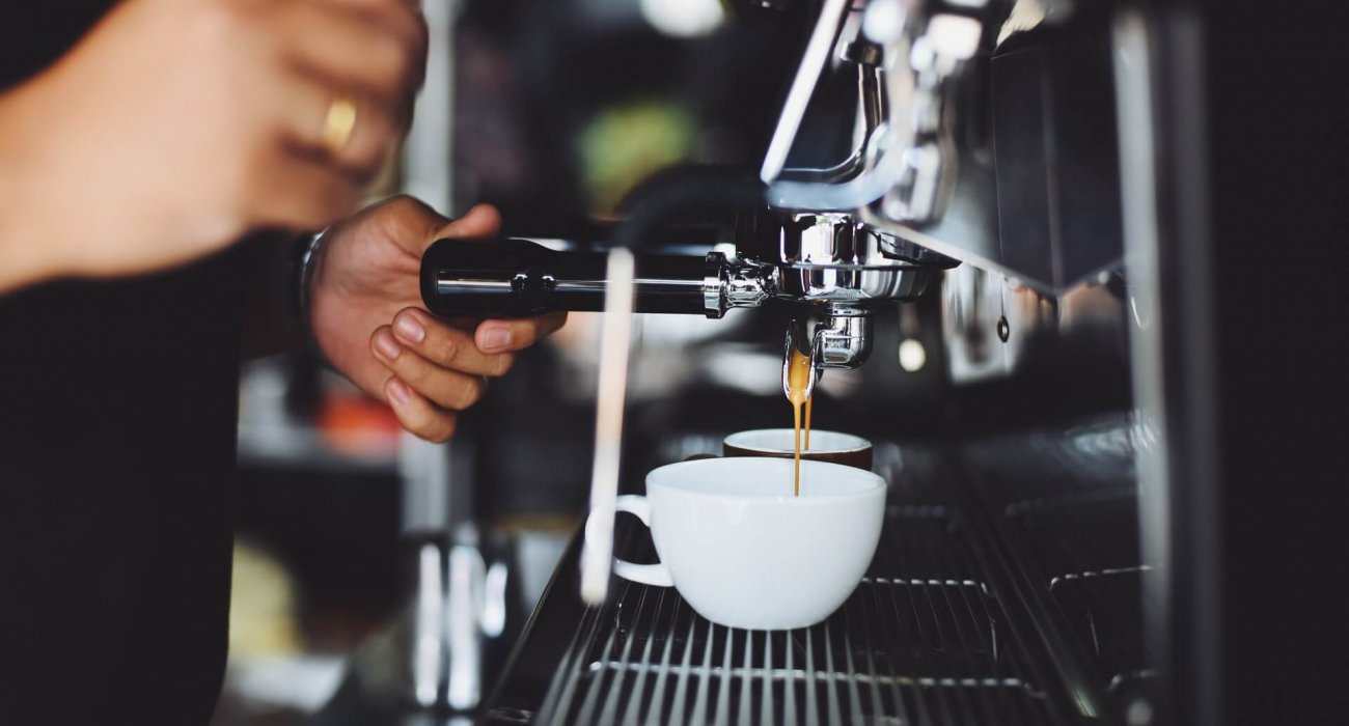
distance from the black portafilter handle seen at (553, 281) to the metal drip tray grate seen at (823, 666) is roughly 0.219 metres
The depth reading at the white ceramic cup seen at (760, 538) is 0.525 metres.
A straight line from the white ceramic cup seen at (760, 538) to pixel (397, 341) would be 0.319 metres long.
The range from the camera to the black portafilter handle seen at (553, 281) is 0.624 metres.
